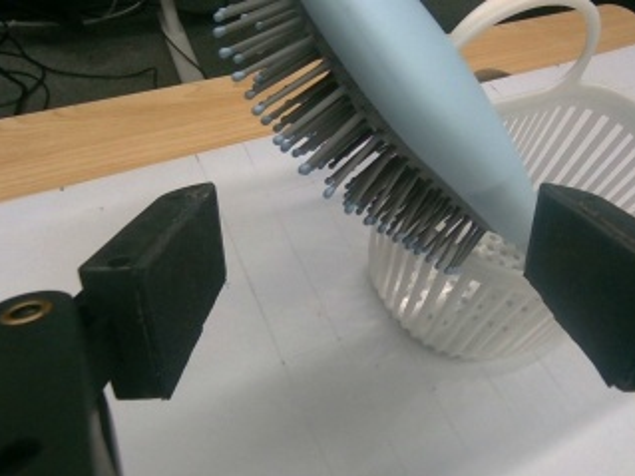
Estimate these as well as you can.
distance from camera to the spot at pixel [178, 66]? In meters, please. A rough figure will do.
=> 1.37 m.
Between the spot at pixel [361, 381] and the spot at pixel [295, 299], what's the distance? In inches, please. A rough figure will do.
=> 2 in.
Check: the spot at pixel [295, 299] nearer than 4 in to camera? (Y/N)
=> N.
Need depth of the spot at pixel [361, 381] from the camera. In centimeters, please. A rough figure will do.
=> 21 cm.
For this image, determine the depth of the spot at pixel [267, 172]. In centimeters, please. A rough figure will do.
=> 28 cm.
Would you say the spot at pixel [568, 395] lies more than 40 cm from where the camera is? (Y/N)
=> N.
